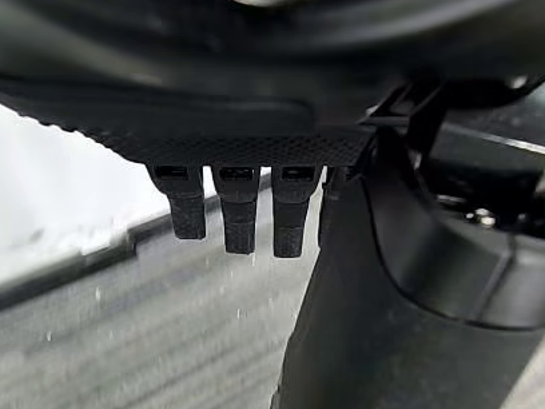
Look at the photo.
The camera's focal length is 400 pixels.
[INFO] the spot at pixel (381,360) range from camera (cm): 6.2
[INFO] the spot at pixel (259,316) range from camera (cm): 60.1
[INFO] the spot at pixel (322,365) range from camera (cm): 7.1
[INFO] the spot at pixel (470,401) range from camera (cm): 6.0
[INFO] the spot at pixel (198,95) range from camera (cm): 5.8
